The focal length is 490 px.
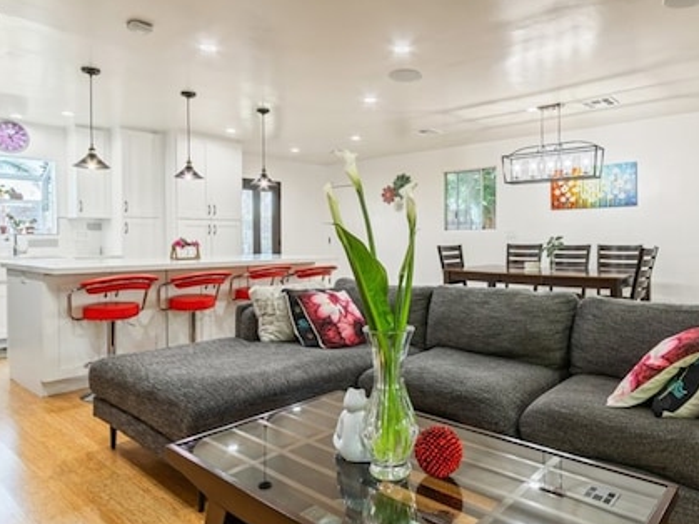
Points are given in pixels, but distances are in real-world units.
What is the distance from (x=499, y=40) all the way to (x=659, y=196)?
3397mm

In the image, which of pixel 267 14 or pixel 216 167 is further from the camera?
pixel 216 167

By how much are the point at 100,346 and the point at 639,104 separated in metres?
5.55

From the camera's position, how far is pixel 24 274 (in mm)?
4049

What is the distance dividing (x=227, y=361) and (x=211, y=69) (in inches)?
101

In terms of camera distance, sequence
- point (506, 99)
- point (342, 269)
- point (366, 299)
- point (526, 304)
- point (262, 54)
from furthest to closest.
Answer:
point (342, 269)
point (506, 99)
point (262, 54)
point (526, 304)
point (366, 299)

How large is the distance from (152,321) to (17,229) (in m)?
3.02

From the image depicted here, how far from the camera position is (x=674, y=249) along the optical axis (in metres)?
5.30

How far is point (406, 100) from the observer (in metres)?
4.93

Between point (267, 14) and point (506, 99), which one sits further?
point (506, 99)

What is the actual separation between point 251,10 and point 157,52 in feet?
3.57

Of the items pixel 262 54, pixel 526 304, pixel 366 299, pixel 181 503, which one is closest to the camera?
pixel 366 299

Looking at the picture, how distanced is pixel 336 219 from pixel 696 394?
4.94 feet

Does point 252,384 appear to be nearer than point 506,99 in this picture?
Yes

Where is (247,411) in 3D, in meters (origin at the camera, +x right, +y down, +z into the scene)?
(-0.46, 0.69, 2.33)

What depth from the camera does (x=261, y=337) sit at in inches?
127

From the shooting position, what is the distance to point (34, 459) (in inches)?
110

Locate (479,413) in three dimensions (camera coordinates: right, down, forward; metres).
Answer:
(0.59, 0.68, 2.17)

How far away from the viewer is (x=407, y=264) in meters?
1.32

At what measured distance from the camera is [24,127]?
6.21 meters

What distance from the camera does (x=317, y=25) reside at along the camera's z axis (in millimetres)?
3194

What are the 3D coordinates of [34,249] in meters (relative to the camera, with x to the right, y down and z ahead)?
(-3.76, -0.16, 6.28)

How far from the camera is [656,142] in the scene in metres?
5.40
